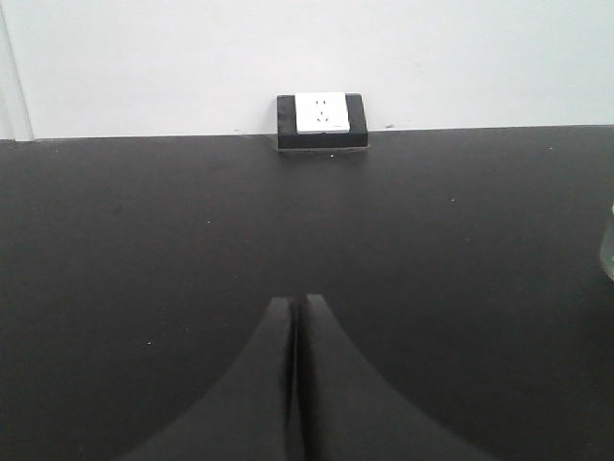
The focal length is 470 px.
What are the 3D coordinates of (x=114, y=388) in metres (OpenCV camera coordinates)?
(-0.118, 0.117, 0.310)

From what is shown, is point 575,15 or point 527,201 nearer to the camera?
point 527,201

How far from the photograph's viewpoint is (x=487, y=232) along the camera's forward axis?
49.7cm

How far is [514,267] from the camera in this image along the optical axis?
437 mm

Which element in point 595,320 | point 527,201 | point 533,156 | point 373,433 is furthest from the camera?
point 533,156

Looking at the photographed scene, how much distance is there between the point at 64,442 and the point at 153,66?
64.0 centimetres

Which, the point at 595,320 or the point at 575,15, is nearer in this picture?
the point at 595,320

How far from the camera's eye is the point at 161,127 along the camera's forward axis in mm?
829

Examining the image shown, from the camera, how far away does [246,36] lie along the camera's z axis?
0.770 m

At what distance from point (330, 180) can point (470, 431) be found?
1.320 feet

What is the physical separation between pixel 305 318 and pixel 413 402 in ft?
0.745

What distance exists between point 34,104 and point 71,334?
58.4 centimetres

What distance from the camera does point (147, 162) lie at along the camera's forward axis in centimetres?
70.5

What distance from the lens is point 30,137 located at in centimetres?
81.5

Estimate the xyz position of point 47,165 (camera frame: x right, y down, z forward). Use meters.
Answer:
(-0.362, -0.065, 0.694)

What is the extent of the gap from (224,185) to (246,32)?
11.67 inches

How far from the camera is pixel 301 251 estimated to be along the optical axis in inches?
18.42

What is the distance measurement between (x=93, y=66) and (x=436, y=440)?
2.757ft

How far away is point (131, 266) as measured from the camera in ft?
1.455

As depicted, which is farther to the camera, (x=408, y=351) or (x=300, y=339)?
(x=408, y=351)

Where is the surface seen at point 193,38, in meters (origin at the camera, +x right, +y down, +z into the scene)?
(-0.165, -0.279, 0.768)

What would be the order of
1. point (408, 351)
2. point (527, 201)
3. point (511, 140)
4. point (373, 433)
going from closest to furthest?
1. point (373, 433)
2. point (408, 351)
3. point (527, 201)
4. point (511, 140)

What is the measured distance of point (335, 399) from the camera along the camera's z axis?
0.072 meters
